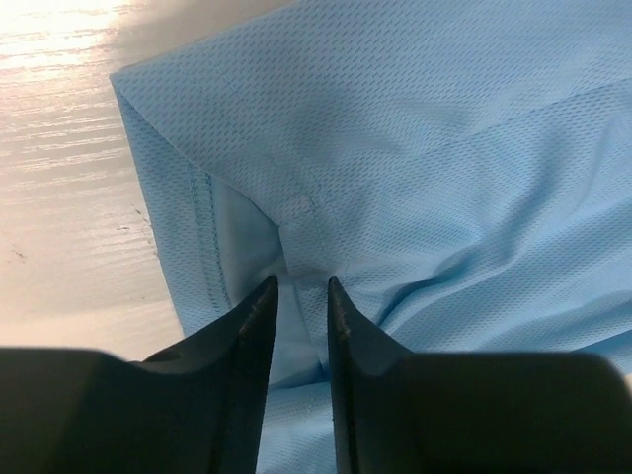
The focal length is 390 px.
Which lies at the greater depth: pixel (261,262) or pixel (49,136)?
The more distant is pixel (261,262).
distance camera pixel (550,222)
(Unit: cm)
The camera is 15.5 centimeters from pixel (550,222).
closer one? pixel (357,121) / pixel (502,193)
Pixel (357,121) is the nearer one.
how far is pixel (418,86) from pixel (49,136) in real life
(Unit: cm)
That's roughly 10.8 centimeters.
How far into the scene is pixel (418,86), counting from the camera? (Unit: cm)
That's 11.6 centimeters.
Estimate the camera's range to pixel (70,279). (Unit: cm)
Pixel (70,279) sits about 13.1 centimeters away.
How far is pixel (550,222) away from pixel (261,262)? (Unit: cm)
It's about 11.7 centimeters.
